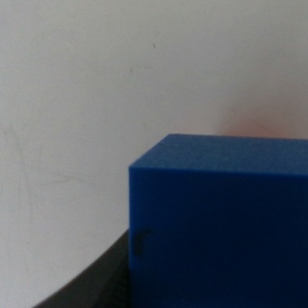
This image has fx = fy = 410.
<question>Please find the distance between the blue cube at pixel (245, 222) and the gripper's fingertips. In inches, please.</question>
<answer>1.1 in.</answer>
